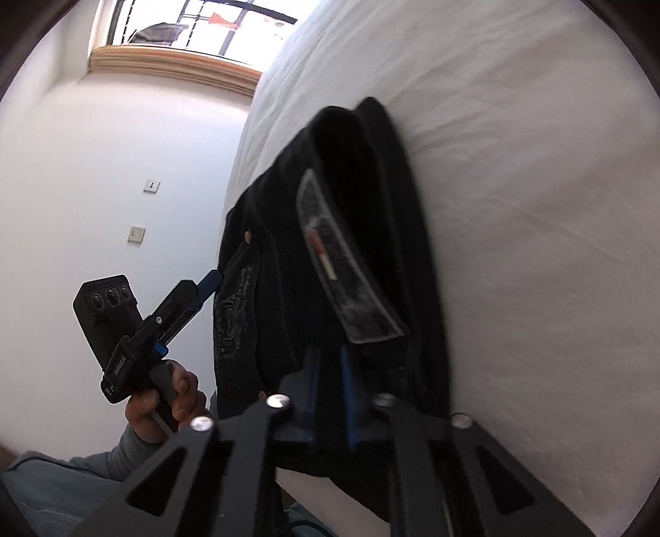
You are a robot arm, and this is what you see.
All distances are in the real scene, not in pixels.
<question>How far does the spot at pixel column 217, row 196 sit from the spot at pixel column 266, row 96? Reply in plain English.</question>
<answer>I'd say 104.8 cm.</answer>
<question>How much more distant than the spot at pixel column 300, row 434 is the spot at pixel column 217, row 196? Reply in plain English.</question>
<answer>Something like 135.1 cm.</answer>
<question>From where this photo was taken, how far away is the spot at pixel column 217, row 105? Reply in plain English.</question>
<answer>It's roughly 164.0 cm from the lens.</answer>
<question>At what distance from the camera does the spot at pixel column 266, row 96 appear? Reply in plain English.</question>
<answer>Roughly 52.7 cm.</answer>
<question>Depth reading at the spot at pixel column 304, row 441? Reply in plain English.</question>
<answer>It's about 6.4 cm away.</answer>
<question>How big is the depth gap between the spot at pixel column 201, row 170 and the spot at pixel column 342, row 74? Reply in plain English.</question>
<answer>My estimate is 120.9 cm.</answer>
